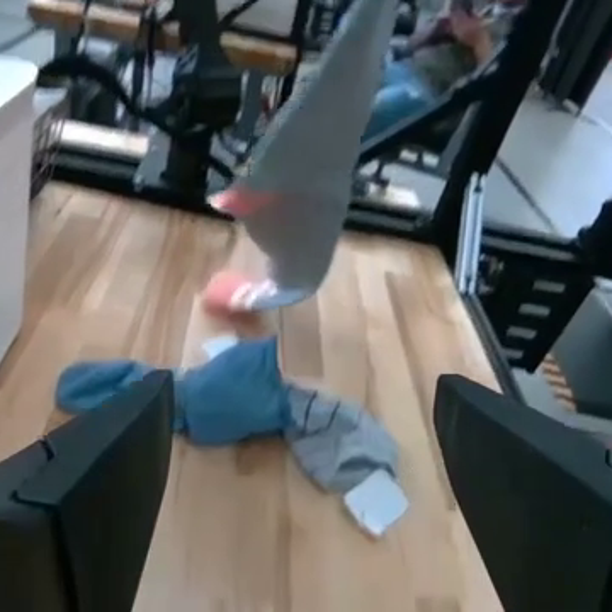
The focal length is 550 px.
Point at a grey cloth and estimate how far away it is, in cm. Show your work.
Location: (344, 447)
Edges: (286, 431), (397, 460)
Size in pixels = √((397 - 286)² + (460 - 431)²) = 115 px
Actual size ≈ 8.9 cm
Distance = focal length · actual size / size in pixels = 550 · 8.9 / 115 = 42.6 cm
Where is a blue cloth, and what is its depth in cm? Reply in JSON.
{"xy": [230, 391], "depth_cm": 42.6}
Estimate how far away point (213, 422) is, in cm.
41.9
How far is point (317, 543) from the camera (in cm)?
37.4
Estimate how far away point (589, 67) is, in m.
4.759
